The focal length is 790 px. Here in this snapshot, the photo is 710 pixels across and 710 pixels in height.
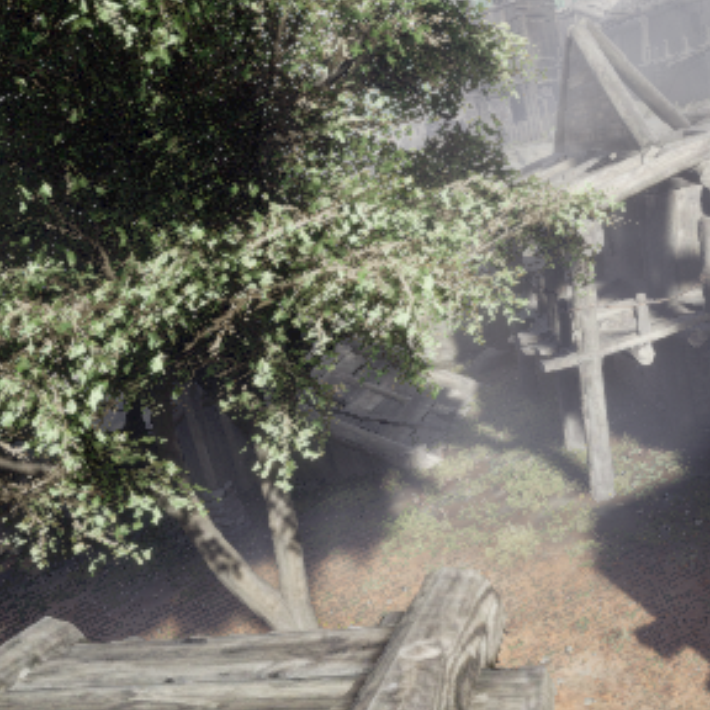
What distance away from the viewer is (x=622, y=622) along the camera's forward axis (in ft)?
35.3

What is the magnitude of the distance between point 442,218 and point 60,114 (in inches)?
208

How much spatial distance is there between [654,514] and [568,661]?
155 inches

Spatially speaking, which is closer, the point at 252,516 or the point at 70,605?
the point at 70,605

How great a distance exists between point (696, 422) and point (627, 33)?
33.9m

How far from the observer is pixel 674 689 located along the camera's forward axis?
363 inches

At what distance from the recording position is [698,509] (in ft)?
42.4

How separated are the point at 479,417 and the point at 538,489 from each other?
548 centimetres

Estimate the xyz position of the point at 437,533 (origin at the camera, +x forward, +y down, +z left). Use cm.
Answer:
(1511, 345, -166)

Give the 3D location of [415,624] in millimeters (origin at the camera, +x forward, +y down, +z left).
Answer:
(3071, 1055, -250)

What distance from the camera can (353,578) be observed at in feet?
47.4

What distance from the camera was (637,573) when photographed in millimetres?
11724

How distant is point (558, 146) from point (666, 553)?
1479 centimetres

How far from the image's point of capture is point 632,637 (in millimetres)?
10383

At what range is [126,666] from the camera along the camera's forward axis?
12.4ft

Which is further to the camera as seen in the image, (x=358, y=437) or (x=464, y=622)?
(x=358, y=437)

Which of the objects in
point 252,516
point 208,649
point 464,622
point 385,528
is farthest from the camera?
point 252,516

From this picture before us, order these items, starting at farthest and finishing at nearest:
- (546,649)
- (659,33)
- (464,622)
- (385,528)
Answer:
(659,33) → (385,528) → (546,649) → (464,622)

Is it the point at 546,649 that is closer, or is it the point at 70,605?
the point at 546,649

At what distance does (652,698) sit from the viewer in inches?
362

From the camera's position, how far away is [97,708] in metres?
3.40

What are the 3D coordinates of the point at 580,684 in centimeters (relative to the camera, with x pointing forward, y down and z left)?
(991, 423, -294)

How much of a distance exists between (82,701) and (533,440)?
15240 millimetres
